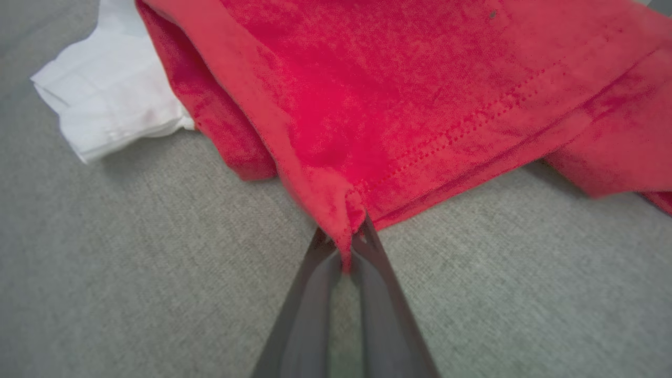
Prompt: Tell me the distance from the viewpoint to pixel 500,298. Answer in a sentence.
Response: From where the picture was taken, pixel 500,298 is about 0.092 m away.

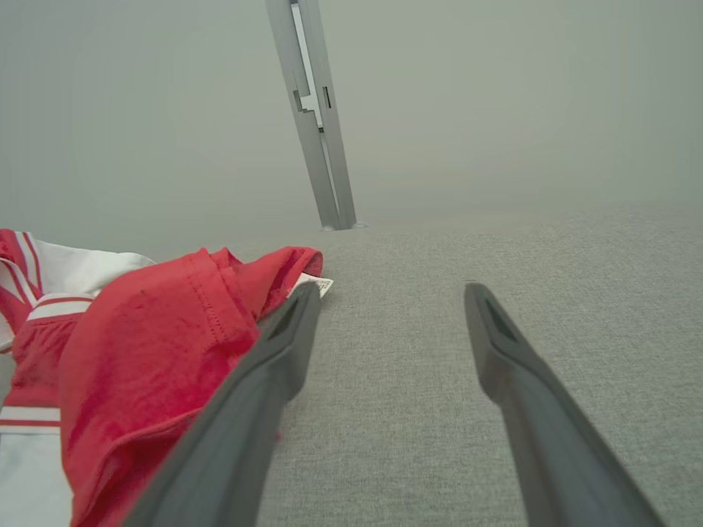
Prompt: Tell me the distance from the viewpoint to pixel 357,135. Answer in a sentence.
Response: From where the picture was taken, pixel 357,135 is about 0.662 m away.

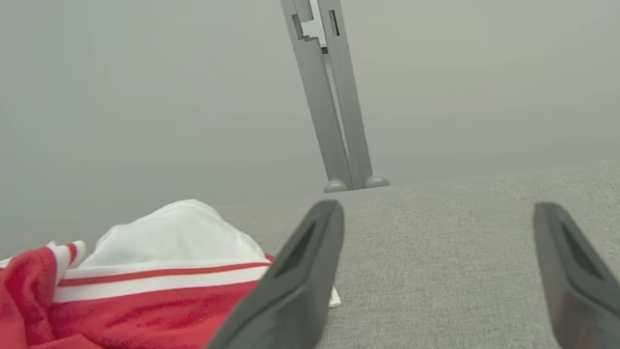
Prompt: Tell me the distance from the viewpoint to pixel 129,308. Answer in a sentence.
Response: From where the picture was taken, pixel 129,308 is about 0.244 m away.

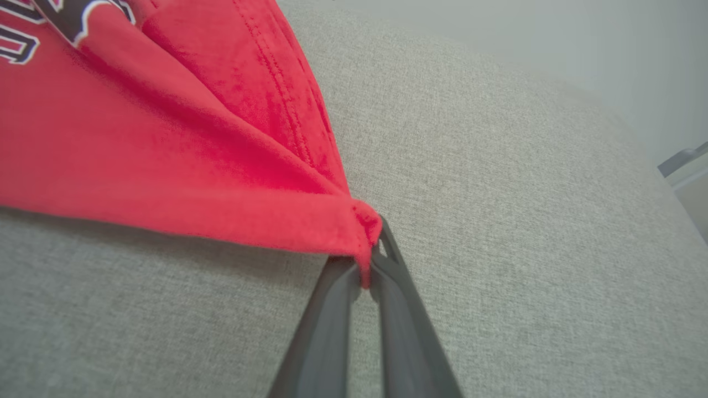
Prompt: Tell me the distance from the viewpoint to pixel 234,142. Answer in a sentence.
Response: From where the picture was taken, pixel 234,142 is about 0.135 m away.

